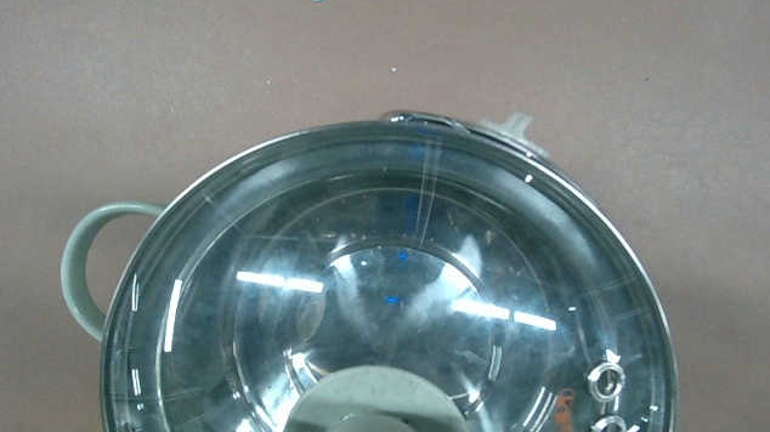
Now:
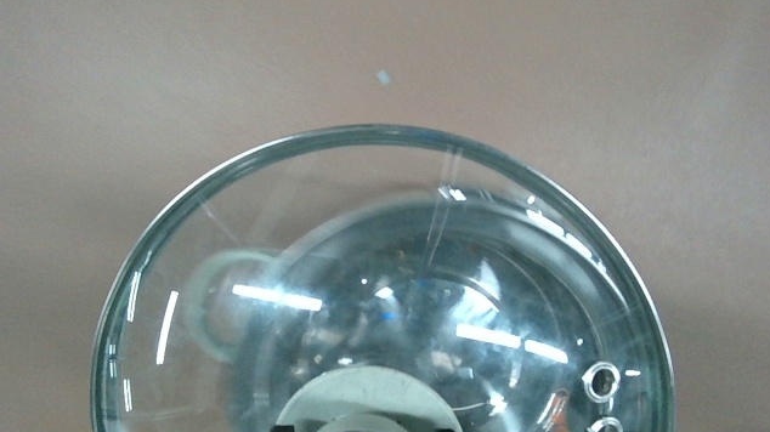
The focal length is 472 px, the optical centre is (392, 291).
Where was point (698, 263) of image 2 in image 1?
[714, 220]
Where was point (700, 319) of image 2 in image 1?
[717, 287]
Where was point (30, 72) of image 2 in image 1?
out of view
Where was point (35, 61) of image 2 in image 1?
out of view
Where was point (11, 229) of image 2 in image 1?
out of view
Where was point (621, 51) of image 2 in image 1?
out of view
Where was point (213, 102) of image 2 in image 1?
[124, 46]
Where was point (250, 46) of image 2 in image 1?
out of view
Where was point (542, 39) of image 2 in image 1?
out of view
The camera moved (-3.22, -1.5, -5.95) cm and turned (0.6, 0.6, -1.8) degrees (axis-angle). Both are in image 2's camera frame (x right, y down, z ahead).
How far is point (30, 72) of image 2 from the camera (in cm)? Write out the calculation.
In image 1: out of view, so can't triangulate
Depth by eye ≈ 36.1 cm
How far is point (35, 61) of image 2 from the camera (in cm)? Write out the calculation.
In image 1: out of view, so can't triangulate
Depth by eye ≈ 36.0 cm
